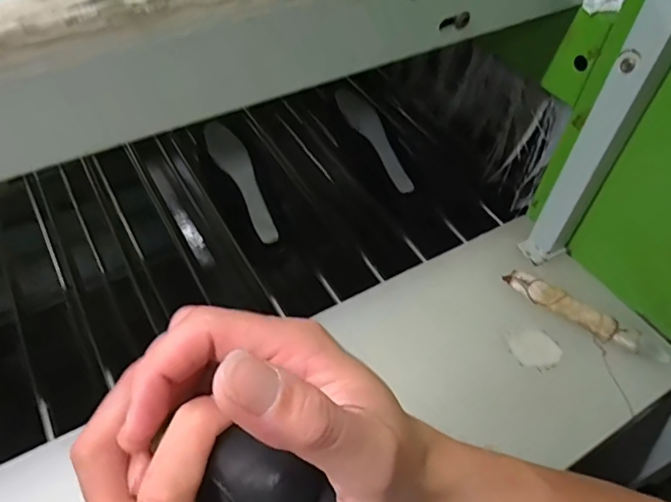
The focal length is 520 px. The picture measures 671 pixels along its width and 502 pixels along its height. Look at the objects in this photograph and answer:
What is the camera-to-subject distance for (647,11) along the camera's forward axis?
1.279 ft

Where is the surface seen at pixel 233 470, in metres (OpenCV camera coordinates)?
(-0.039, 0.084, 0.201)

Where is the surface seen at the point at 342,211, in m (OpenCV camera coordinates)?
(0.009, -0.050, 0.666)

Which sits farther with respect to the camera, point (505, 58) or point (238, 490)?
point (505, 58)

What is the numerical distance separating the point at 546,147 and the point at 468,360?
10.31 inches

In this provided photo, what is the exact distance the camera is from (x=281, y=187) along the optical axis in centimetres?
65.7

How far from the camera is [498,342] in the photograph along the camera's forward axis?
1.689 ft

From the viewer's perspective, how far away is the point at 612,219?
0.634 m

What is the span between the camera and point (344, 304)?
0.607 metres

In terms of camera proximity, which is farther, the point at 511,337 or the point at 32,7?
the point at 511,337

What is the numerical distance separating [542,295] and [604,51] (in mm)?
238

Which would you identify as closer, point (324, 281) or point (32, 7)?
point (32, 7)

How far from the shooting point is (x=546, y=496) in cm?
26.3

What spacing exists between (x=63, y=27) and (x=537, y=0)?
35.7 cm

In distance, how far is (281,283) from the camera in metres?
0.617

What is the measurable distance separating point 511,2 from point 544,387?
1.113 feet

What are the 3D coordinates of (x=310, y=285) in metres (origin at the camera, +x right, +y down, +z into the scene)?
(-0.030, 0.041, 0.625)

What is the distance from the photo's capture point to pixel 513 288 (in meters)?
0.552

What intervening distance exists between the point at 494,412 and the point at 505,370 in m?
0.041

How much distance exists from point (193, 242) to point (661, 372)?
740mm

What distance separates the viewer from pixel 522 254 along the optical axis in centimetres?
58.5

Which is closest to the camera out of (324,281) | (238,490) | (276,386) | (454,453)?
(276,386)

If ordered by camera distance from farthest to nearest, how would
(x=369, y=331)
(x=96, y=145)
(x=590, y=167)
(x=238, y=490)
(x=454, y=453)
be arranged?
(x=369, y=331) > (x=590, y=167) > (x=96, y=145) > (x=454, y=453) > (x=238, y=490)
